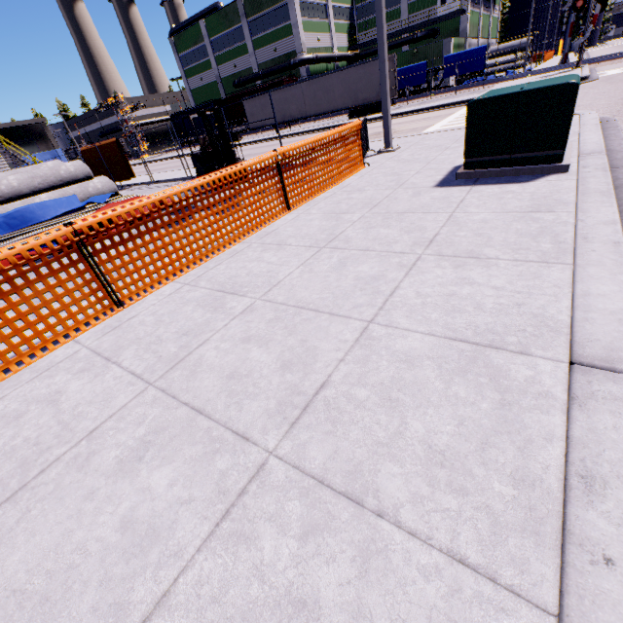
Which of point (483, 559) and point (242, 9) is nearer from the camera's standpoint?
point (483, 559)

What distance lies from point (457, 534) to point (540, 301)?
70.9 inches

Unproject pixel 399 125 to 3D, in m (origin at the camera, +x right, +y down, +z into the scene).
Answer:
(4.74, -10.03, 16.77)

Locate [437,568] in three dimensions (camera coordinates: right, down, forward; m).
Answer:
(0.47, 0.96, 1.16)

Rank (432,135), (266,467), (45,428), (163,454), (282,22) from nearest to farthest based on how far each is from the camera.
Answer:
(266,467), (163,454), (45,428), (432,135), (282,22)

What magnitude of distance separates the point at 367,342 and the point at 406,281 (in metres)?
0.90

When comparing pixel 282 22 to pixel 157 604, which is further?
pixel 282 22

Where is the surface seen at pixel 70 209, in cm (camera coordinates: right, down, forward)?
(-832, -351, 1076)

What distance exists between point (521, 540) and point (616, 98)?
1489cm

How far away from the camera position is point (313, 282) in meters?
3.24

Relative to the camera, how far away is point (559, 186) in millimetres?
4078

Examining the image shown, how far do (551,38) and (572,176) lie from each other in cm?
9619

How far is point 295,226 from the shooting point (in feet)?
16.2

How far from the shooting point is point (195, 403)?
7.00 feet

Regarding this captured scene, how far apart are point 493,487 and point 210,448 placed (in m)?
1.44

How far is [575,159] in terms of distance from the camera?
489 centimetres

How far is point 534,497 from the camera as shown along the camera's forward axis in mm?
1285

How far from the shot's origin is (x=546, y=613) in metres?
1.01

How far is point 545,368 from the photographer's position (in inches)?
70.7

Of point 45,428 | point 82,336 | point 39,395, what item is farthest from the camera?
point 82,336

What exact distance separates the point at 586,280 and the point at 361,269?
5.94 feet

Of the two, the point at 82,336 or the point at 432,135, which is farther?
the point at 432,135

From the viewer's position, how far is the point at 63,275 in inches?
227
